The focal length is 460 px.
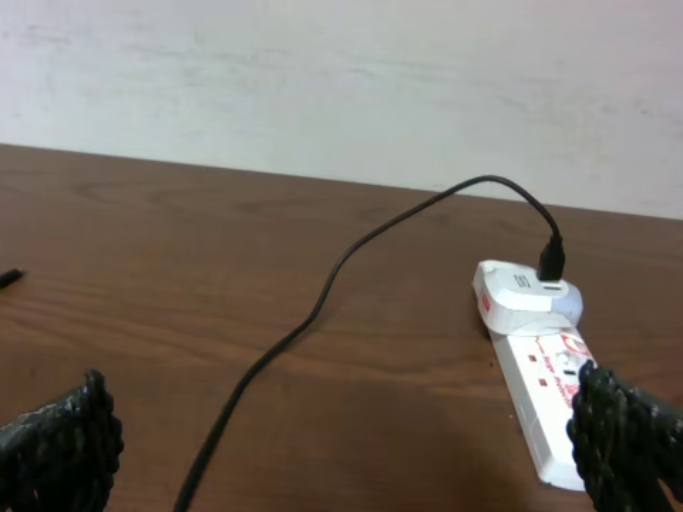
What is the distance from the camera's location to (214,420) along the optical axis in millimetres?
282

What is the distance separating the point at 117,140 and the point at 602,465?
654mm

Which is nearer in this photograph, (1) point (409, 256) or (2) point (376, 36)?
(1) point (409, 256)

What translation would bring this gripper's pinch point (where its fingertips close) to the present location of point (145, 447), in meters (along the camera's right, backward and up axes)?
(-0.111, -0.169, -0.076)

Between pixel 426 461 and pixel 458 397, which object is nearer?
pixel 426 461

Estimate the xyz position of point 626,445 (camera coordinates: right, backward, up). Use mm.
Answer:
(47, -76, -31)

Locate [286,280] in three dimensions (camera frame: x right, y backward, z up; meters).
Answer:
(-0.049, -0.415, -0.022)

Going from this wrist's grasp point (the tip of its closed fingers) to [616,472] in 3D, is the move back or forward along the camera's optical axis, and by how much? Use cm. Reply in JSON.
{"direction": "back", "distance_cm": 1.7}

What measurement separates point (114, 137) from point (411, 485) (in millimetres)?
563

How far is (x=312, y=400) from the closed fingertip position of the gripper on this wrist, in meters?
0.218

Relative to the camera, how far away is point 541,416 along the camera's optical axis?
280 mm

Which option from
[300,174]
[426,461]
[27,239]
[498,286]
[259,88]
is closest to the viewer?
[426,461]

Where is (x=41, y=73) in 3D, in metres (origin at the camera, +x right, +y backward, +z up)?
(-0.373, -0.565, 0.228)

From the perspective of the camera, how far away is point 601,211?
2.019ft

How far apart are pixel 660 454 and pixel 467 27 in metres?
0.539

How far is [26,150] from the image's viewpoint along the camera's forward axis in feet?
2.046

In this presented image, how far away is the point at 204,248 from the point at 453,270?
244 millimetres

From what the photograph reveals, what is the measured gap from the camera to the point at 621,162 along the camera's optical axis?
0.587 m

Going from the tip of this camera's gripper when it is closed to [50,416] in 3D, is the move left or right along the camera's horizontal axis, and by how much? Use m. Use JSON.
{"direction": "left", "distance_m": 0.048}

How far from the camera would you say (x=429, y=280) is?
43.3cm

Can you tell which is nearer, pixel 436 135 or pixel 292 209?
pixel 292 209

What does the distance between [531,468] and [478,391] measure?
60 millimetres

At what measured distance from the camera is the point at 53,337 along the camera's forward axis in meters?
0.331

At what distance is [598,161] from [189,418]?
0.564m

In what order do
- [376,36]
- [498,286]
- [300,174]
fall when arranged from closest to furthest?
[498,286], [376,36], [300,174]

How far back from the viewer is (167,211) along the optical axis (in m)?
0.508

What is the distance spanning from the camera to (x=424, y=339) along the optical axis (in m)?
0.364
